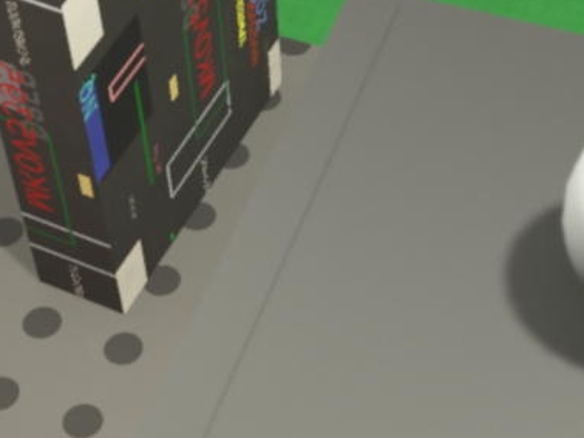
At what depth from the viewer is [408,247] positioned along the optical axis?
1.070 feet

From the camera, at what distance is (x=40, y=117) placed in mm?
796

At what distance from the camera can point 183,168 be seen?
0.911m

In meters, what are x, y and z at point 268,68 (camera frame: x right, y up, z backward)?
(-0.014, 0.089, -0.979)

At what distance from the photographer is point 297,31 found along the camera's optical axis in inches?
87.83

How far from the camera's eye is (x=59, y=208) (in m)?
0.852

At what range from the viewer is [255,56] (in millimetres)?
954

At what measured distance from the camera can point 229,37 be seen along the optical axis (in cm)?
90.9

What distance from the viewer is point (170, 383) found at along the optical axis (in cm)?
30.8

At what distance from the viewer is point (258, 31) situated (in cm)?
94.6
